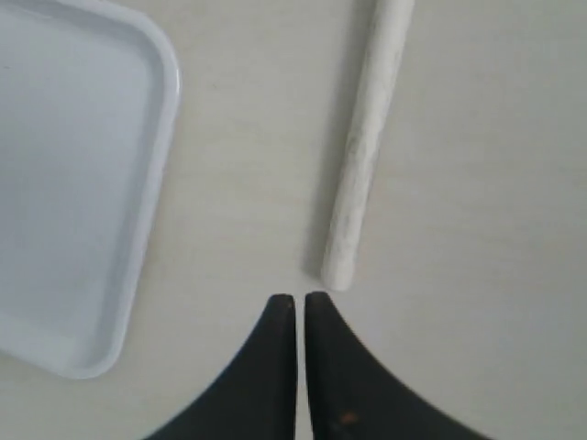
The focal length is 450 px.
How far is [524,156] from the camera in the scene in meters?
0.188

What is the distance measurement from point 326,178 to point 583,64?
11.1 cm

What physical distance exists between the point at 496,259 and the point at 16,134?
0.784 feet

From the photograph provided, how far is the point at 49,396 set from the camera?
0.269 m

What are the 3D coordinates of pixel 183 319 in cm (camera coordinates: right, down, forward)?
(-5.7, 6.2, 23.9)

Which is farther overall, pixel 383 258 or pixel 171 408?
pixel 171 408

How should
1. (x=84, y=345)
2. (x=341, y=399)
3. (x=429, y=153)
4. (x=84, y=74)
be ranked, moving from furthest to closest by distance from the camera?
(x=84, y=345)
(x=84, y=74)
(x=429, y=153)
(x=341, y=399)

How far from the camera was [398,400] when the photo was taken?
70 mm

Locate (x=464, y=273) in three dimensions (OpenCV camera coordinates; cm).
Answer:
(7.7, 3.2, 20.4)

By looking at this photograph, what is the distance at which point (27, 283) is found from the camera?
0.252m

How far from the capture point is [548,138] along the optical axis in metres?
0.185

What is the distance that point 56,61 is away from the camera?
219mm

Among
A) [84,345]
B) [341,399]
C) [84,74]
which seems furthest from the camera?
[84,345]

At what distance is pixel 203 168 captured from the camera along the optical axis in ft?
0.714

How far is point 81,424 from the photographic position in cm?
27.0

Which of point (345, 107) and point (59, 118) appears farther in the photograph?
point (59, 118)

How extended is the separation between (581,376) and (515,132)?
0.377 feet

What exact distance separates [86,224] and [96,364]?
0.078m

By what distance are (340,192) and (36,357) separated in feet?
0.657

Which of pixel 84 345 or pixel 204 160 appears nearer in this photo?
pixel 204 160

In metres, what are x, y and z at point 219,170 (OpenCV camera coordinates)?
(-0.035, -0.015, 0.216)

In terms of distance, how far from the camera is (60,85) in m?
0.221

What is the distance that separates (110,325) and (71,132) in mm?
104
